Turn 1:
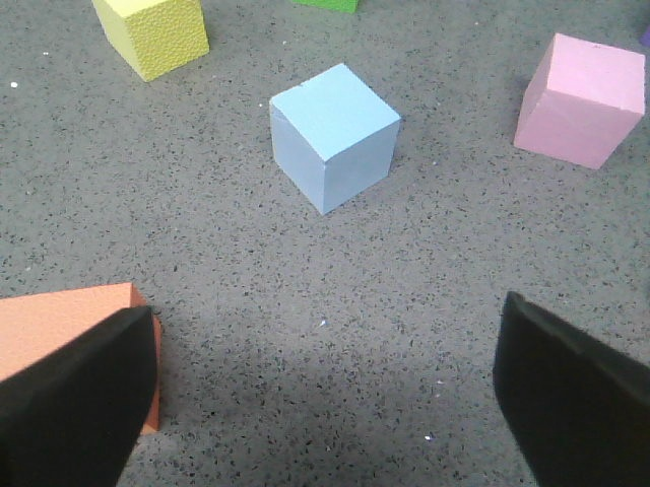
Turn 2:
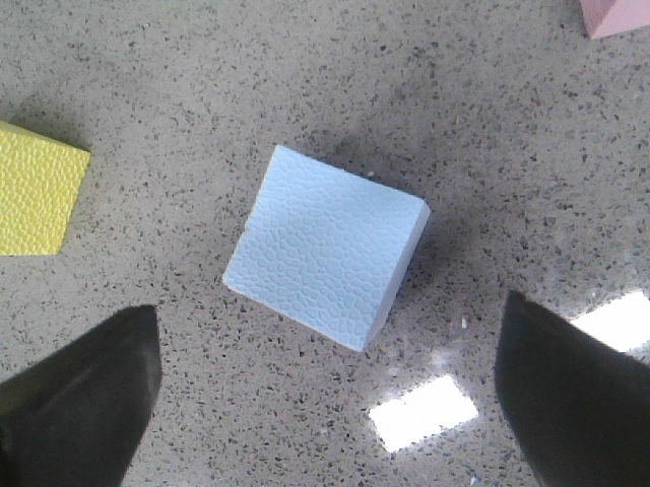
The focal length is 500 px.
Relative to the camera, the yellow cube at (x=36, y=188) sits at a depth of 0.251 meters.
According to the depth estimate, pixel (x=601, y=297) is 0.213 meters from the camera.
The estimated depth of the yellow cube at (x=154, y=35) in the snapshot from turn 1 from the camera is 0.371 meters.
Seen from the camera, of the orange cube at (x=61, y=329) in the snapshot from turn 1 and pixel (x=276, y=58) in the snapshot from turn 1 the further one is pixel (x=276, y=58) in the snapshot from turn 1.
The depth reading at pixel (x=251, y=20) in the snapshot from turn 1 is 0.442 meters.
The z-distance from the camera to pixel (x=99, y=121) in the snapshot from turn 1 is 0.374 meters.
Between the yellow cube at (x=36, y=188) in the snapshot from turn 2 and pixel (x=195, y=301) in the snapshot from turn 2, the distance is 0.096 meters.
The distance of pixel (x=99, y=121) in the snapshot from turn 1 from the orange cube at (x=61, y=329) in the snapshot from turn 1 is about 0.198 meters.
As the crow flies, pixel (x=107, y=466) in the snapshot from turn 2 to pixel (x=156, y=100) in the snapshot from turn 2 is 0.222 meters.
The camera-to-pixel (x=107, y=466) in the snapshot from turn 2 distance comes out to 0.084 meters.
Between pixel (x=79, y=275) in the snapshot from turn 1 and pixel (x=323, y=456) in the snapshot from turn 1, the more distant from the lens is pixel (x=79, y=275) in the snapshot from turn 1.
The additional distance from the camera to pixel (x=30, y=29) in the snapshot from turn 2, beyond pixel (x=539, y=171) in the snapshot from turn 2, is 0.072 meters.
